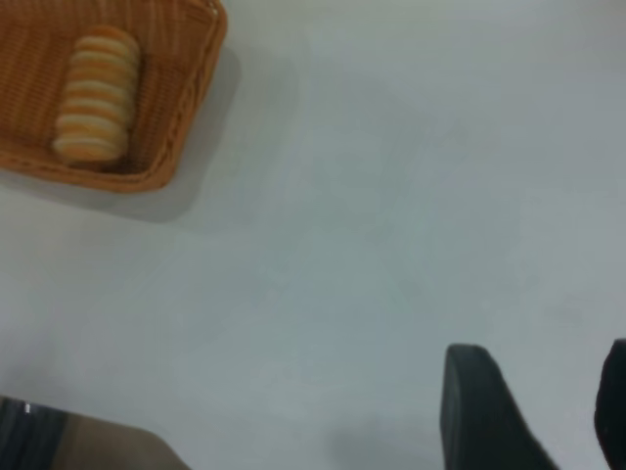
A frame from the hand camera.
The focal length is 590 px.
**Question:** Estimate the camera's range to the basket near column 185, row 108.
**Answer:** 50.7cm

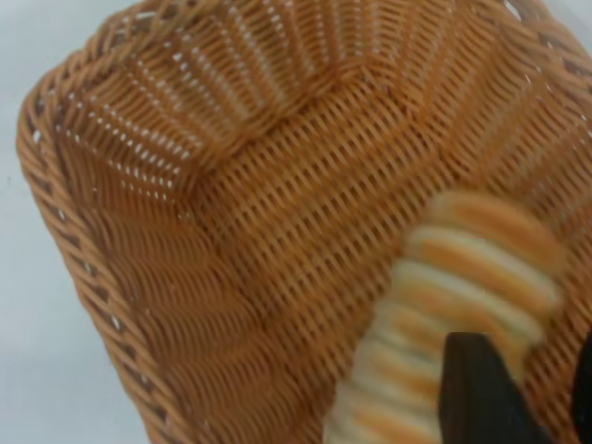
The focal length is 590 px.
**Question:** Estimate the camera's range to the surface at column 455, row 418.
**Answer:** 11.0cm

